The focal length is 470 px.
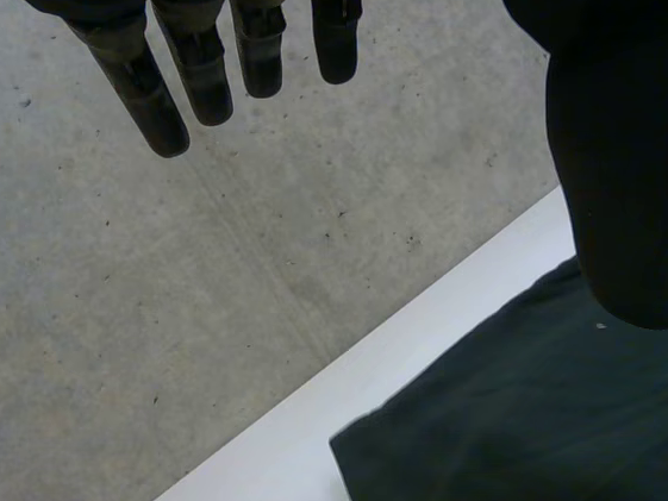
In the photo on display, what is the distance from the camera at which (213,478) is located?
517 mm

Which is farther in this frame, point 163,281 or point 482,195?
point 482,195

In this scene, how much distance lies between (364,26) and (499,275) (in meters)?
0.446

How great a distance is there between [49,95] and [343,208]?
1.318 feet

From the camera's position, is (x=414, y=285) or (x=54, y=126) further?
(x=414, y=285)

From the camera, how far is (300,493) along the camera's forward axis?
37.3 cm

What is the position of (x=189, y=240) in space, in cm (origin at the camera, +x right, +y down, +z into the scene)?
(-18.9, -1.2, 62.1)

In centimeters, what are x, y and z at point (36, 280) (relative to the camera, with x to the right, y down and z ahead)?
(-35.3, 3.6, 56.2)

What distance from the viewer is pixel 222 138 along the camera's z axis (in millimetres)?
648

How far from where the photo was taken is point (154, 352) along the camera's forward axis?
0.593 m

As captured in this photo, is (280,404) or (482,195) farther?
(482,195)

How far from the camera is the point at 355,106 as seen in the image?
28.18 inches

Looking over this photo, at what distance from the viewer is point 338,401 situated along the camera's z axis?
1.650 feet

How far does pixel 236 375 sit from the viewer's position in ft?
2.034

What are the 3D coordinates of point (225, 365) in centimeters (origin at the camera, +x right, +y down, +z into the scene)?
(-14.3, 15.2, 61.7)

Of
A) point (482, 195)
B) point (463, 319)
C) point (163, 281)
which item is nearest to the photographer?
point (463, 319)

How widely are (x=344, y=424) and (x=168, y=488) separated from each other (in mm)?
288

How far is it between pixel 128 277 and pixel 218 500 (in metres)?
0.290

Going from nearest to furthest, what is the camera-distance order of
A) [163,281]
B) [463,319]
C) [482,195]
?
1. [463,319]
2. [163,281]
3. [482,195]

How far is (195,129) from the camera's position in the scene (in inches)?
25.15

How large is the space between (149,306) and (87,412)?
142 millimetres

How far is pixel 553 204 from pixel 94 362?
0.686 m

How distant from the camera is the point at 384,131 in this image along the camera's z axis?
2.384 ft
